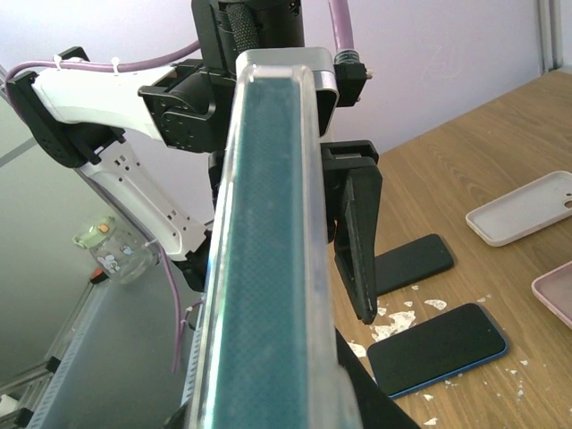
how about point <541, 340>, is it farther than 0.2 metres from the camera
(Y/N)
=> Y
Camera-to-point <469, 170> range? Use meters.
=> 0.603
closer to camera: point <196, 197> or point <357, 50>?
=> point <357, 50>
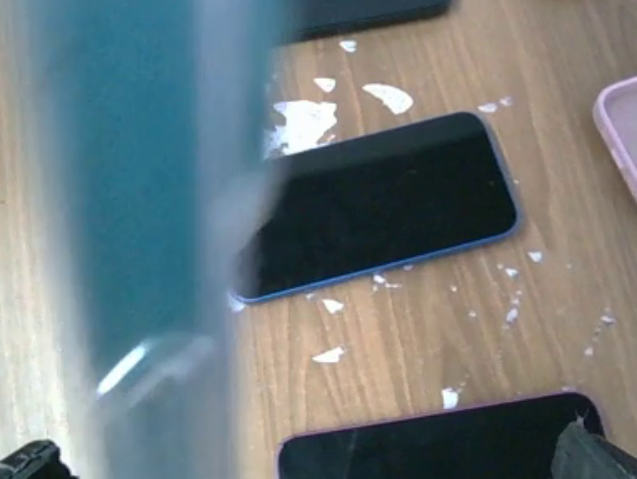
how about point <204, 244>, is it farther than 0.6 metres from the camera
(Y/N)
=> N
Camera-to-point <190, 376> range? Use meters.
=> 0.308
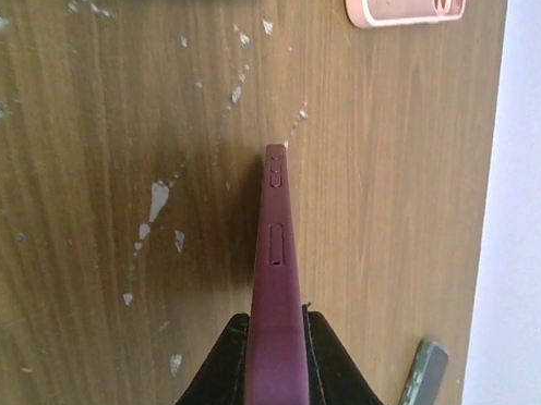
how about point <223, 213>, is it farther than 0.41 metres from the camera
(Y/N)
=> N
Camera-to-point <379, 215> range? Use meters.
=> 0.281
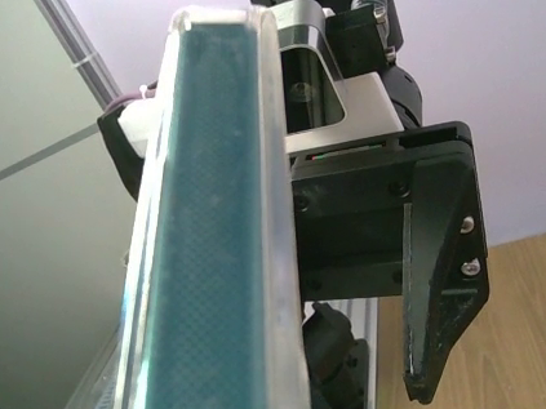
how about point <211, 94>, is it farther than 0.06 metres from the camera
(Y/N)
=> Y
Camera-to-point <438, 332> range? Use meters.
=> 0.169
